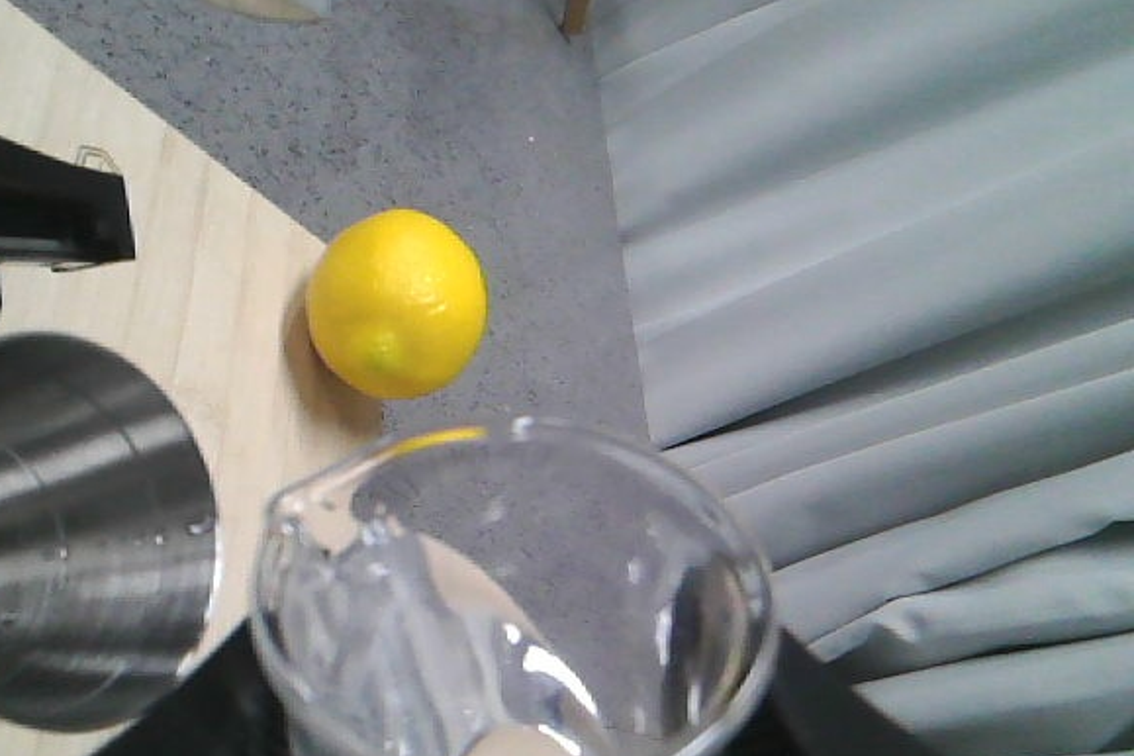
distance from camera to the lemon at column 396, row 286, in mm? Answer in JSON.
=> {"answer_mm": 324}
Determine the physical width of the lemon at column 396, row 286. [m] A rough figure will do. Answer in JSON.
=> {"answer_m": 0.06}
